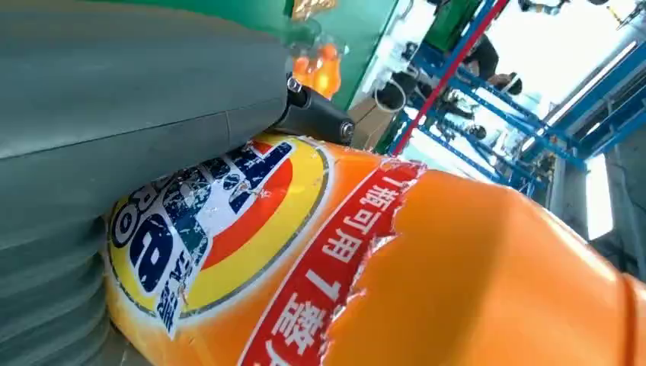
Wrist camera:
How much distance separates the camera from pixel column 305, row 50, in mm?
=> roughly 536 millimetres
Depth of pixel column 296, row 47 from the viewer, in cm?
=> roughly 52.3 centimetres
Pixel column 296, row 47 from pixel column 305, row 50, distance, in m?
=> roughly 0.018 metres
